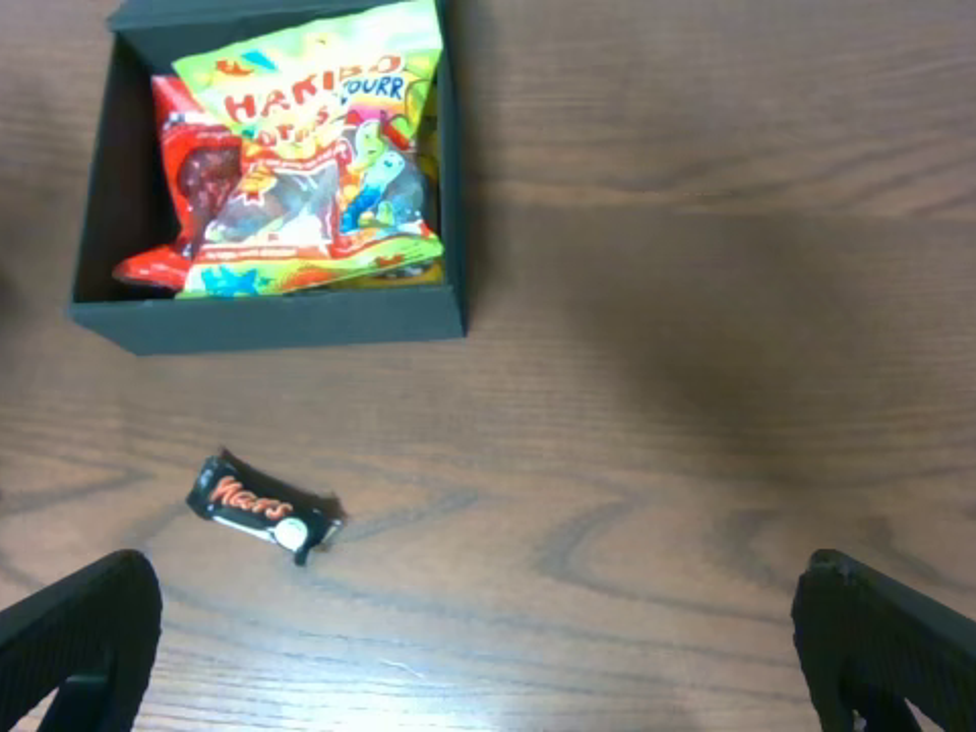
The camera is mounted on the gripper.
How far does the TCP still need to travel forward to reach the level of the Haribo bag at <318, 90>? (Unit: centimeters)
31 cm
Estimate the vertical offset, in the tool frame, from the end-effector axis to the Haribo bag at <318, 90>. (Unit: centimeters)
6 cm up
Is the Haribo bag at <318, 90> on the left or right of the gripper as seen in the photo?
Left
